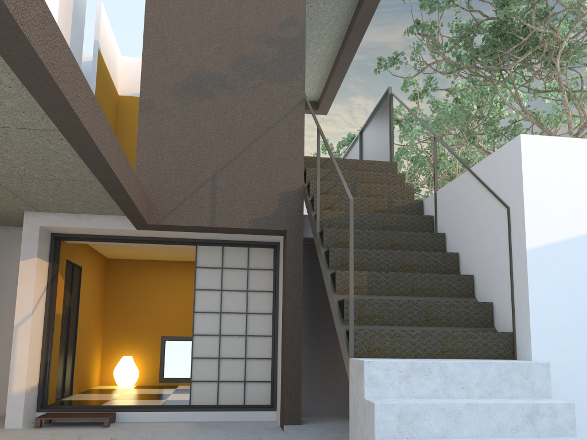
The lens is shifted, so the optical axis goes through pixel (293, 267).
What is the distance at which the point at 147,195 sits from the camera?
5.15m

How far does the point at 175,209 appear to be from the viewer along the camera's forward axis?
517 centimetres

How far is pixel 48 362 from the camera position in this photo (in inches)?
218

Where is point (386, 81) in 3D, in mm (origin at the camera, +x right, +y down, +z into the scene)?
(3396, -6791, 18452)

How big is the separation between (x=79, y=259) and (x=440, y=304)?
16.4ft

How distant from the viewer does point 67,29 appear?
19.5 ft

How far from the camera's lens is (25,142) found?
11.1 feet

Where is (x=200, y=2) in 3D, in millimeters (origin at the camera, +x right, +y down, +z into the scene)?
(-1010, -2895, 5522)

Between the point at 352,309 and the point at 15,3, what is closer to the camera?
the point at 15,3

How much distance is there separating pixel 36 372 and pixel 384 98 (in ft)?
17.0

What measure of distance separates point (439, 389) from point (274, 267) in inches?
131

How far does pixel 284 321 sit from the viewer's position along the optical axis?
5289mm

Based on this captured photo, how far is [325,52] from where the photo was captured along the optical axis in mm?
7716

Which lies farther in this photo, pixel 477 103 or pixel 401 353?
pixel 477 103

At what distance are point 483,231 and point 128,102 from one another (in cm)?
706

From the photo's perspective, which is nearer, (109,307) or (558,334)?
(558,334)

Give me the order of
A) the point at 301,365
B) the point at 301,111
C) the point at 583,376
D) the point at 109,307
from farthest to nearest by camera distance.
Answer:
1. the point at 109,307
2. the point at 301,111
3. the point at 301,365
4. the point at 583,376

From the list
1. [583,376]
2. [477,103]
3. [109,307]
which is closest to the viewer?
[583,376]

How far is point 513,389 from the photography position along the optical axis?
3.00 meters

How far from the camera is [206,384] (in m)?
5.73

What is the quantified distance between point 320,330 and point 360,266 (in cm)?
170

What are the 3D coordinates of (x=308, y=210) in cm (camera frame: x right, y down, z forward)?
(15, -57, 507)

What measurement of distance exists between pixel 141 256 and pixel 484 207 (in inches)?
229
